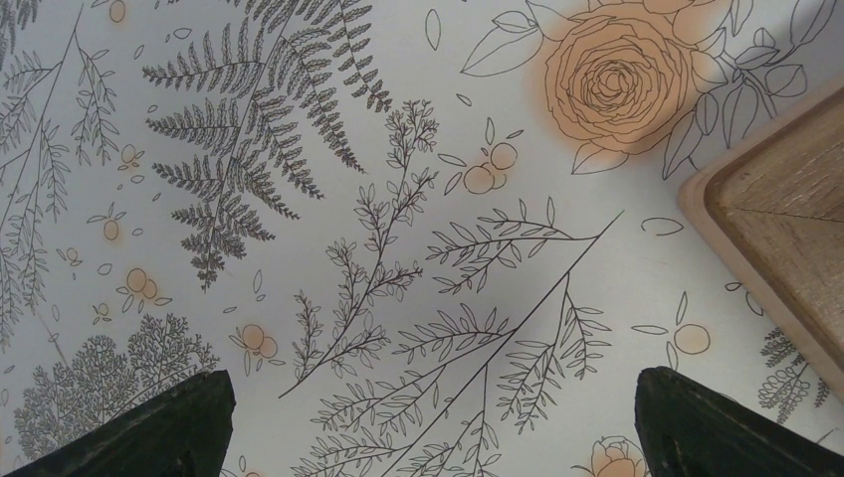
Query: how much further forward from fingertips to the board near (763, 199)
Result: 0.7 inches.
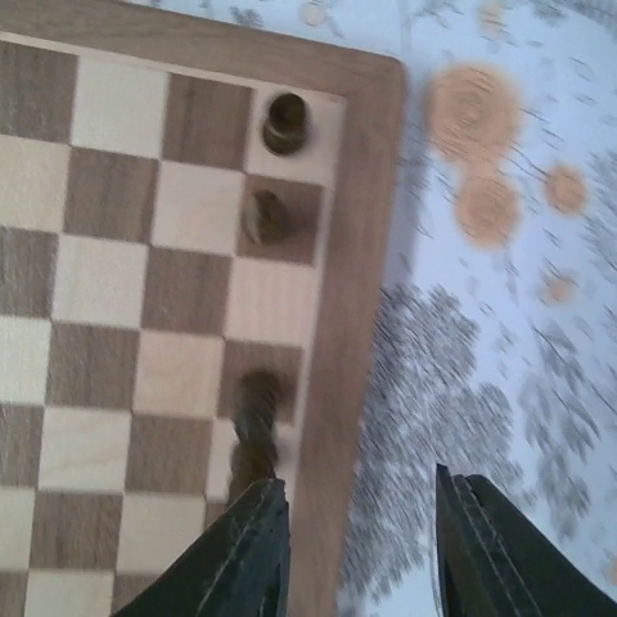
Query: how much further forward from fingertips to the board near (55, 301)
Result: 4.0 inches.
